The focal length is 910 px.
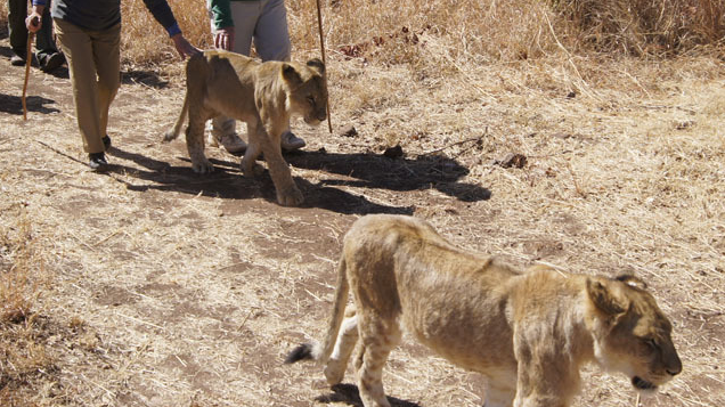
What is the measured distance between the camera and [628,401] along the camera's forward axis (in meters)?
4.43

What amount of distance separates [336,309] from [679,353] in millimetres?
1918

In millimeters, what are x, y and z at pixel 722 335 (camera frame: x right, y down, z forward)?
(1978, 727, 4953)

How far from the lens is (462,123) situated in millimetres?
8093

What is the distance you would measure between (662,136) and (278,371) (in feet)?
13.9

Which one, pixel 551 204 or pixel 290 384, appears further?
pixel 551 204

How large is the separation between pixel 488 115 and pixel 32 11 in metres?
3.89

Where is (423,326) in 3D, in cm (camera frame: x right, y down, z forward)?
(25, 51, 378)

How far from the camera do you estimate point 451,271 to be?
3.74 m

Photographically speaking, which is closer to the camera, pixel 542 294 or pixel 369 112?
pixel 542 294

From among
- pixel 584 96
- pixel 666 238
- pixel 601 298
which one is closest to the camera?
pixel 601 298

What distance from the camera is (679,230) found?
19.7 ft

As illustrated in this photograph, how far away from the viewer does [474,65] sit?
9149 millimetres

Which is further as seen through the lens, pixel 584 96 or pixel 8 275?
pixel 584 96

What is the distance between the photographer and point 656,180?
21.8 feet

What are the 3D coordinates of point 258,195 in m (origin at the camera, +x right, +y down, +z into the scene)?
(-0.77, -0.06, 6.83)

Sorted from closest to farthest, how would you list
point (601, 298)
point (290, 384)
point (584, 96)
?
1. point (601, 298)
2. point (290, 384)
3. point (584, 96)

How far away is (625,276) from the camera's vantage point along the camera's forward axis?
353 cm

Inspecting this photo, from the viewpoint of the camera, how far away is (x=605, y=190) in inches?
261

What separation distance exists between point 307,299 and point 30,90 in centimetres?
523

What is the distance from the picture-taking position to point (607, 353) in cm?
333

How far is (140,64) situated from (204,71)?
3.30 meters

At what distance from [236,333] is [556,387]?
6.56ft
